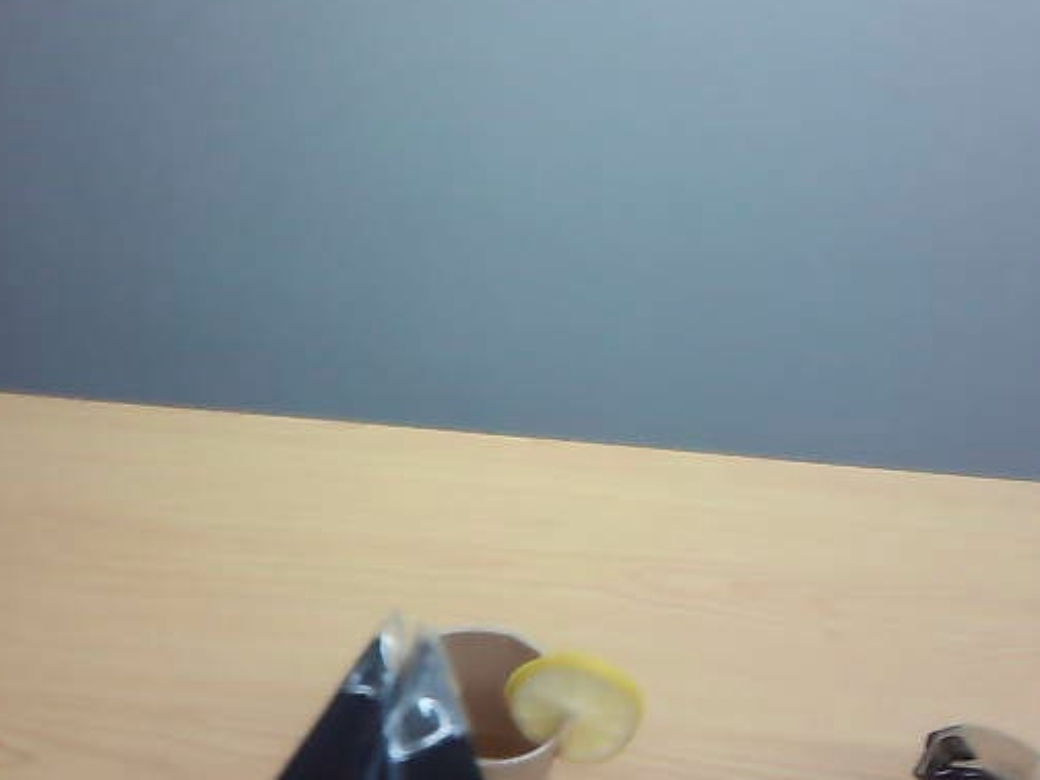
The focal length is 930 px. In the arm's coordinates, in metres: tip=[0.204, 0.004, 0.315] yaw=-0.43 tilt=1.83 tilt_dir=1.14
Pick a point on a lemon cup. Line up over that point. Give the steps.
Lemon cup: pixel (502, 725)
Where the gripper would land: below the picture
Gap right in the picture ≈ 0.025 m
Gap up in the picture ≈ 0.272 m
Picture right, in the arm's axes = (cos(yaw), sin(yaw)) = (cos(-0.43), sin(-0.43)) = (0.909, -0.417)
Picture up, in the arm's axes = (-sin(yaw), cos(yaw)) = (0.417, 0.909)
Move = gap right × picture right + gap up × picture up = 0.025 × (0.909, -0.417) + 0.272 × (0.417, 0.909) = (0.136, 0.237) m
New position = tip + move = (0.204, 0.004) + (0.136, 0.237) = (0.340, 0.241) m
Length of the move = √(0.136² + 0.237²) = 0.273 m
Lined up to begin with (within 0.02 m)? 0.273 ≥ 0.02, so no
